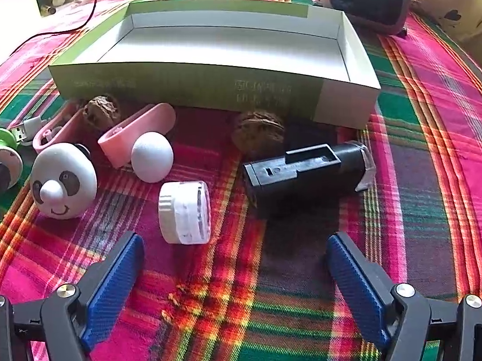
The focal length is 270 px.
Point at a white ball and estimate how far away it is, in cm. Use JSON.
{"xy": [152, 157], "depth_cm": 12.9}
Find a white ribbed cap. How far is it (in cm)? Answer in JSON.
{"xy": [186, 212], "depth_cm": 10.3}
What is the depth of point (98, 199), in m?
0.136
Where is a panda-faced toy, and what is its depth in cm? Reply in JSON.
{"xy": [64, 186], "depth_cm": 11.6}
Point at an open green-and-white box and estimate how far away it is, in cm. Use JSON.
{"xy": [191, 83], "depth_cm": 16.3}
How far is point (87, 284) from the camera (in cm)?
7.2
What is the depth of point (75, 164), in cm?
11.9
